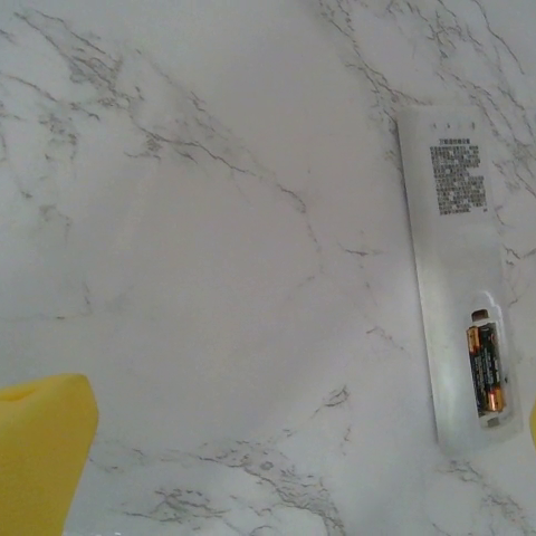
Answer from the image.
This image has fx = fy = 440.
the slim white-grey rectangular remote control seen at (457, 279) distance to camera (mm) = 218
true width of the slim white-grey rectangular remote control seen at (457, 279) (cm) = 4.6
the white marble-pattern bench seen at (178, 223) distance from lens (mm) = 181
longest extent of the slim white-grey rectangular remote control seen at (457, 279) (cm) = 17.1
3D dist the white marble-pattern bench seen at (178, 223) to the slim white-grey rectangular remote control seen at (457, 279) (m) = 0.136
